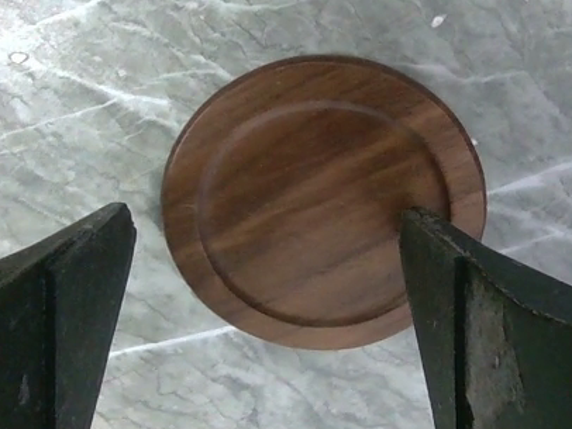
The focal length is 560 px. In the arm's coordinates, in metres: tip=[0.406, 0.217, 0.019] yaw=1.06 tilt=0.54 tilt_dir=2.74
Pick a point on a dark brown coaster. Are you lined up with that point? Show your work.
Dark brown coaster: pixel (293, 176)
Where the gripper would land: (276, 203)
Offset right in the picture ≈ 0.005 m
Offset up in the picture ≈ 0.008 m
Picture right, in the arm's axes = (cos(yaw), sin(yaw)) = (cos(1.06), sin(1.06)) = (0.489, 0.872)
Picture up, in the arm's axes = (-sin(yaw), cos(yaw)) = (-0.872, 0.489)
Move = offset right · picture right + offset up · picture up = 0.005 · (0.489, 0.872) + 0.008 · (-0.872, 0.489) = (-0.005, 0.008) m
New position = tip + move = (0.406, 0.217) + (-0.005, 0.008) = (0.401, 0.225) m
Length of the move = √((-0.005)² + 0.008²) = 0.009 m
Lined up (within 0.02 m)? 0.009 < 0.02, so yes
